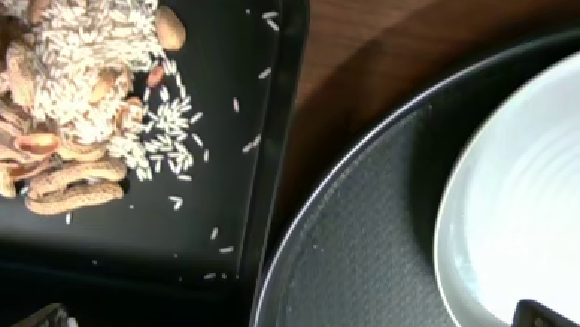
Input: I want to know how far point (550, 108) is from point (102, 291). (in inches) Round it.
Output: Close to 10 inches.
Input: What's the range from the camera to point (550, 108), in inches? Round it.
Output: Approximately 9 inches.
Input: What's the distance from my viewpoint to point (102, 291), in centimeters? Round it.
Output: Roughly 26 centimeters from the viewpoint.
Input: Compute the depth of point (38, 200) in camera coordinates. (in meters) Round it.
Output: The depth is 0.24 meters.
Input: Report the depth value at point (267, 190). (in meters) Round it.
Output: Somewhere near 0.23 meters.
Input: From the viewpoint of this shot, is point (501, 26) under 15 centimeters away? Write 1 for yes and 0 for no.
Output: 0
